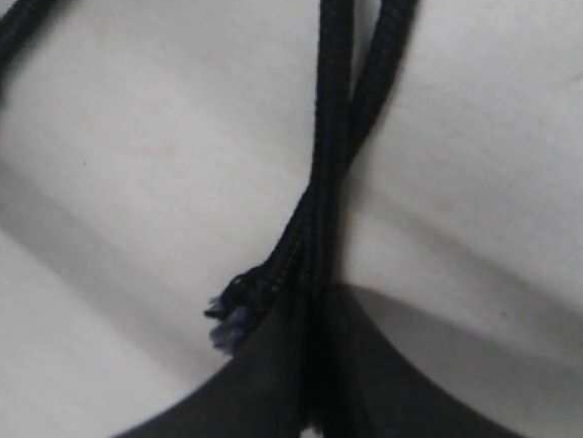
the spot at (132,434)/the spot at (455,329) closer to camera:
the spot at (132,434)
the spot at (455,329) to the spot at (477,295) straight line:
0.9 cm
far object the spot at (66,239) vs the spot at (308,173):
the spot at (66,239)
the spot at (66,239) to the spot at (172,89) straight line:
5.6 cm
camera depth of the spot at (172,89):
11.8 cm
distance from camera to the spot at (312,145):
11.0 cm
